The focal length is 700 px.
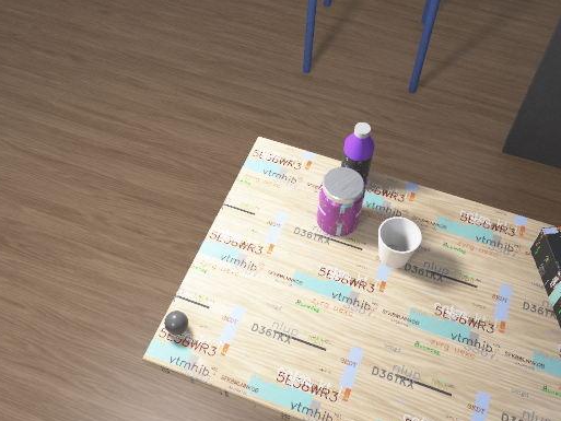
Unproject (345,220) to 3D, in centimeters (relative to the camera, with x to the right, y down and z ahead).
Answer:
(12.2, 1.9, 133.0)

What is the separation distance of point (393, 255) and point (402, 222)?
0.07 metres

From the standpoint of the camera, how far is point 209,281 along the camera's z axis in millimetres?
1314

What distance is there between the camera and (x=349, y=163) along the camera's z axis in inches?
54.68

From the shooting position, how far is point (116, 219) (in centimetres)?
212.6

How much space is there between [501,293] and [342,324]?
1.008 feet

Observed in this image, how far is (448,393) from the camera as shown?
1.21 m

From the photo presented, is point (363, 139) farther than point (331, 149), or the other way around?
point (331, 149)

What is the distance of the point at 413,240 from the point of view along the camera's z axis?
1.33 metres

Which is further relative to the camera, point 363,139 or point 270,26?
point 270,26

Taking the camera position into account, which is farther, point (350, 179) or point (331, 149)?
point (331, 149)

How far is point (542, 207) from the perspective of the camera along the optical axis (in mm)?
2205

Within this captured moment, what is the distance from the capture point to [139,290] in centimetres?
198.9

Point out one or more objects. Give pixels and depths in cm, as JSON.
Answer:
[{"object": "cup", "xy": [398, 240], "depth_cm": 136.1}, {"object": "ball", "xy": [176, 323], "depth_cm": 121.9}, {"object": "bottle", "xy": [359, 150], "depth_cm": 135.5}, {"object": "jar", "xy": [340, 201], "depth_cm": 128.7}]

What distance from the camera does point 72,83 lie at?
245.0 centimetres

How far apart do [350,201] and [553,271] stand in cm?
39.0

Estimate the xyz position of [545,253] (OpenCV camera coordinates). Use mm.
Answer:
(492, 79, 1318)

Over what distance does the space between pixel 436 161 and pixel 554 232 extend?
100.2 centimetres
